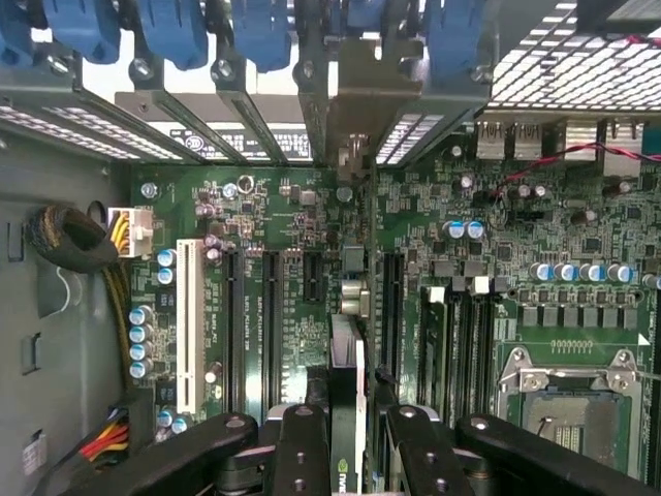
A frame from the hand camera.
Work out how far pixel <602, 458> is from the camera's viewpoint. Answer in cm. Roughly is fine. 21 centimeters
How far does the camera sit from the green motherboard @ <275, 221>? Answer in cm. Roughly is fine. If it isn't there, say 'NOT_FOUND'. 21 centimeters
